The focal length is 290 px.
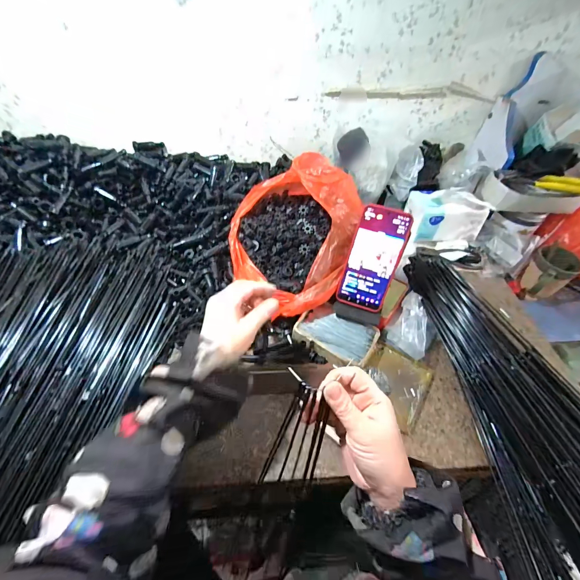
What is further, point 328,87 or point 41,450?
point 328,87

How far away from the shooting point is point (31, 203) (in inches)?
22.70

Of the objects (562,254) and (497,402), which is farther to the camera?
(562,254)

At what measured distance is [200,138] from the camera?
695mm

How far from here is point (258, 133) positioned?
0.679 metres

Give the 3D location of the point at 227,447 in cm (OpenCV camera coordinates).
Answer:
(-8.7, 21.8, 40.8)

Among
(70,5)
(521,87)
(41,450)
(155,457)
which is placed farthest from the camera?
(521,87)

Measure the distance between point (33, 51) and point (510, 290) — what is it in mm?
1062

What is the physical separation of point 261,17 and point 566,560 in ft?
2.927

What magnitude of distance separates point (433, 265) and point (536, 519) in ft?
1.270

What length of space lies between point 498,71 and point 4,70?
987 millimetres

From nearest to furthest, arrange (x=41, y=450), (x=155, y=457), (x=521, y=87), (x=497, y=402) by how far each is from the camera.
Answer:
(x=155, y=457)
(x=41, y=450)
(x=497, y=402)
(x=521, y=87)

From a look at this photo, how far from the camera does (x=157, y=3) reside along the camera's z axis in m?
0.506

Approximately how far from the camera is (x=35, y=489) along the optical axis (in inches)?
13.65

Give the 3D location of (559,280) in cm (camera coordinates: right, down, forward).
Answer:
(58.0, -2.0, 63.5)

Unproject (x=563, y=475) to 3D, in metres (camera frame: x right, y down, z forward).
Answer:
(0.339, 0.231, 0.366)

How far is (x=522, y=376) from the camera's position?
1.467 ft

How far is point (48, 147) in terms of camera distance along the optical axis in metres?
0.616

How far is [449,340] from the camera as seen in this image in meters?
0.495

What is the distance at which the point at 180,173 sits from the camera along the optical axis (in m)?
0.661

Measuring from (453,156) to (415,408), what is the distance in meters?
0.555

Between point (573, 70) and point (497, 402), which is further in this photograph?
point (573, 70)

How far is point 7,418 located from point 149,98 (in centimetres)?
63.0
